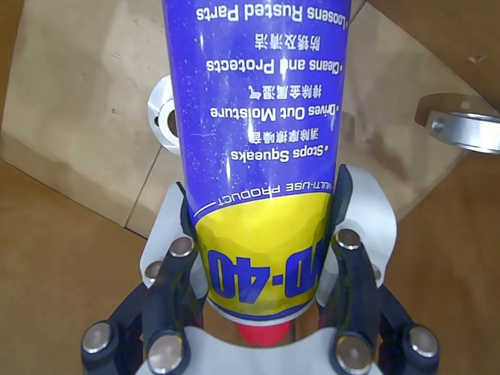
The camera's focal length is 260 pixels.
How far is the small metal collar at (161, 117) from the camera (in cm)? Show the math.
True size: about 4.1 cm
Edge pixels: (157, 83), (166, 148)
Size in pixels = sqrt((166 - 157)^2 + (148 - 83)^2) = 66 px
Depth = focal length * true size / size in pixels = 260 * 4.1 / 66 = 16.2 cm
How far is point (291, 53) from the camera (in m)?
0.069
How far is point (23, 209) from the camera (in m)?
0.177
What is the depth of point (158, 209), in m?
0.199
